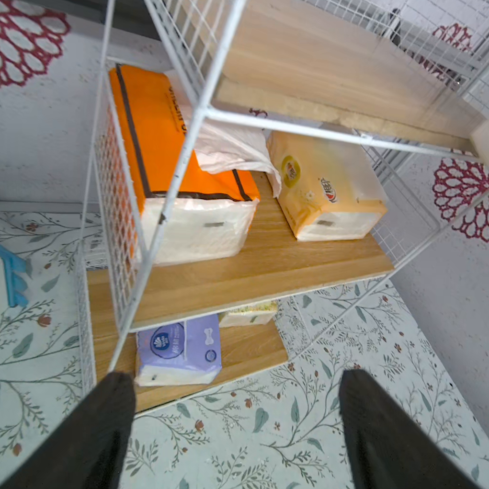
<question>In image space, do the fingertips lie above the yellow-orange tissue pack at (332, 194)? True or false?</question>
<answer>False</answer>
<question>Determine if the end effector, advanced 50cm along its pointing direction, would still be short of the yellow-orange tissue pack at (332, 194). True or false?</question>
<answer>False</answer>
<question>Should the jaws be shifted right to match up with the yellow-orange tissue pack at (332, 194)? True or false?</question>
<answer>True</answer>
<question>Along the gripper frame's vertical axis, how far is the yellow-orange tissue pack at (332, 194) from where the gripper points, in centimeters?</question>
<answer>Down by 4.4cm</answer>
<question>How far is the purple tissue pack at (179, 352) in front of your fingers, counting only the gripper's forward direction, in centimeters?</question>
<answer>20.8cm</answer>
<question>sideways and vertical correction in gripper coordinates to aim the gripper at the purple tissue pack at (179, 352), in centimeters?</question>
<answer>Left by 7.9cm, then down by 23.5cm</answer>
